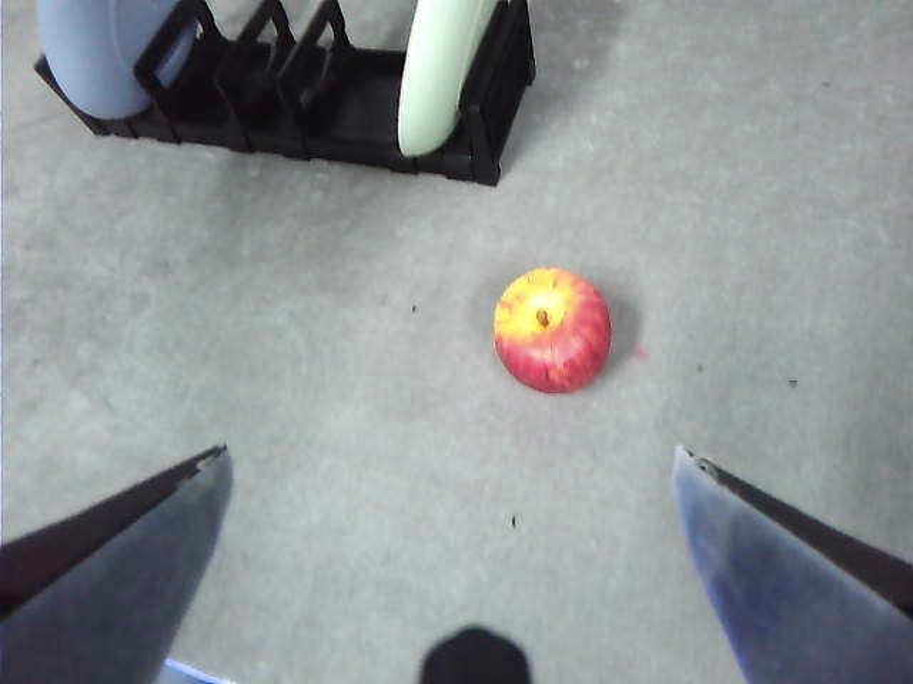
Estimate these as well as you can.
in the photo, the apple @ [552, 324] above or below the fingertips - Above
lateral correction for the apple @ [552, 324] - Right
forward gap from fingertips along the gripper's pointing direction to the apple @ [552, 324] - 0.23 m
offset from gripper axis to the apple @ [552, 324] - Right by 0.05 m, down by 0.05 m
